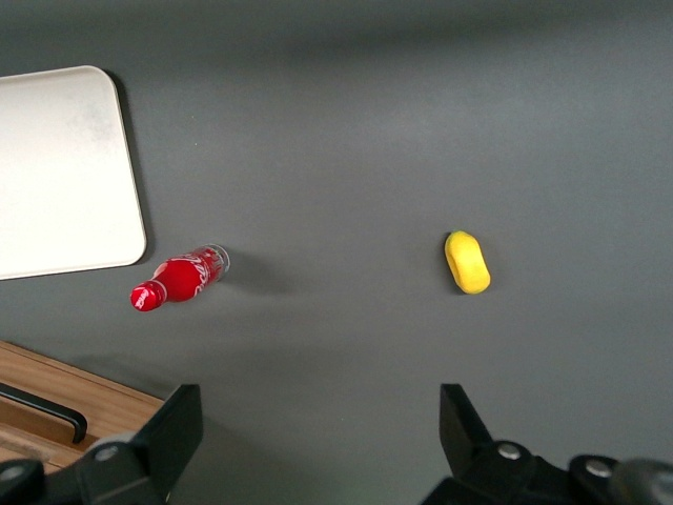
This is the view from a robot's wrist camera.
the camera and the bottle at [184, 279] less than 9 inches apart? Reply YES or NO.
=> NO
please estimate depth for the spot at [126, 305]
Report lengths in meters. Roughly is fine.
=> Estimated at 0.58 meters.
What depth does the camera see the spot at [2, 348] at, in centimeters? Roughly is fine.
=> I'd estimate 58 centimeters.
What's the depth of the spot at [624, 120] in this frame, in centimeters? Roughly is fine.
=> The depth is 52 centimeters.
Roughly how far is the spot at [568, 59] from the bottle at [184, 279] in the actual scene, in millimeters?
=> Best guess: 544 millimeters.
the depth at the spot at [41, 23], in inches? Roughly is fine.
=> The camera is 21 inches from the spot at [41, 23].
